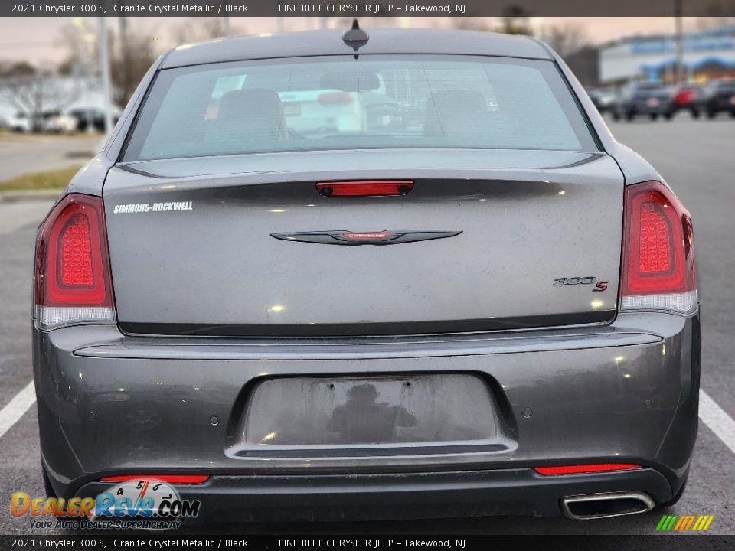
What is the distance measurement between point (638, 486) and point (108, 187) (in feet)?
5.47

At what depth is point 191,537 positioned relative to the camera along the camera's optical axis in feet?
10.5

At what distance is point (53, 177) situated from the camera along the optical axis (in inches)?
718

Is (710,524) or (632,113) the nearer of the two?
(710,524)

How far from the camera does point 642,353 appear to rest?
8.54 feet

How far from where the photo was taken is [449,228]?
2607mm

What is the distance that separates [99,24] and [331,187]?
72.3ft

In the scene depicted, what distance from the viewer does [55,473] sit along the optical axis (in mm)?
2715

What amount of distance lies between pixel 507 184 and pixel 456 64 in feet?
3.12

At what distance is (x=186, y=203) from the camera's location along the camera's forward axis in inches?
104

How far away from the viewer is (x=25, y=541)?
3221mm

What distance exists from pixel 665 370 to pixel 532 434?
1.32ft

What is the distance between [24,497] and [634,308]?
230 centimetres

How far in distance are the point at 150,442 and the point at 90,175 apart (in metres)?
0.83

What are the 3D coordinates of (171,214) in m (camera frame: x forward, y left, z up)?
(2.64, 0.52, 0.16)

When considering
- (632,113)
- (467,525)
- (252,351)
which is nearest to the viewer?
(252,351)

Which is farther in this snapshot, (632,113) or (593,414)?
(632,113)

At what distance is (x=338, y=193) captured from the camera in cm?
262

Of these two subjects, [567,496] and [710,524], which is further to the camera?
[710,524]

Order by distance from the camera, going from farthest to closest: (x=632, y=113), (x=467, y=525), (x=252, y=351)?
1. (x=632, y=113)
2. (x=467, y=525)
3. (x=252, y=351)

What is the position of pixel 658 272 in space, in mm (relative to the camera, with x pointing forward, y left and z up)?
(2721, -800, 7)

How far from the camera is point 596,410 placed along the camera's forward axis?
2.58 meters

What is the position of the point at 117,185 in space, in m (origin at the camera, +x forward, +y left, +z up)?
(2.75, 0.69, 0.25)
